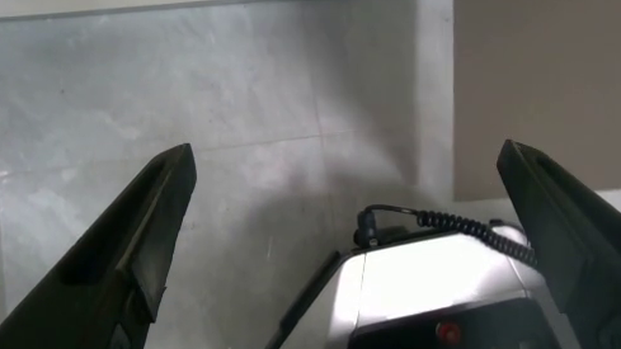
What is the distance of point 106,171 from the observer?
706 millimetres

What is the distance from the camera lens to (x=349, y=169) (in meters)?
0.758

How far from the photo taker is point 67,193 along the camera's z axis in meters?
0.695

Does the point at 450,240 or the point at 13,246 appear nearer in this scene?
the point at 450,240

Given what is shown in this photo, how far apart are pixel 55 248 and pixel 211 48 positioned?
1.412 ft

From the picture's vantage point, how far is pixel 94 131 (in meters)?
0.703

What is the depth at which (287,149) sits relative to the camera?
748mm

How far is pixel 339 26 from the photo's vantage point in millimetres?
761

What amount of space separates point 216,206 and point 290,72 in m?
0.276

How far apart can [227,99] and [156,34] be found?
0.542ft

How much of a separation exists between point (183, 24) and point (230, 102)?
6.21 inches

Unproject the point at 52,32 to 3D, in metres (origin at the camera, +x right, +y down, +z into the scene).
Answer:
(-0.440, -0.242, 0.693)

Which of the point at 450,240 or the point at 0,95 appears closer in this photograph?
the point at 450,240

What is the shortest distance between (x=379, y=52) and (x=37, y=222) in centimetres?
67.2

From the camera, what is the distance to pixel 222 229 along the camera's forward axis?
730 millimetres

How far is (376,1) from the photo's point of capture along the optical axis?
2.539ft

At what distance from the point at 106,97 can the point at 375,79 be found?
1.581ft

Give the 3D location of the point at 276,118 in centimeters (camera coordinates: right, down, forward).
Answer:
(-6.3, -10.2, 74.6)

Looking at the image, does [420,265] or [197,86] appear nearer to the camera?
[420,265]

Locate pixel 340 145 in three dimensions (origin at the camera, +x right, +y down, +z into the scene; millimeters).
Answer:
(56, -55, 759)

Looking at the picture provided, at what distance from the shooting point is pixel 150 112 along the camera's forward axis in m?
0.716
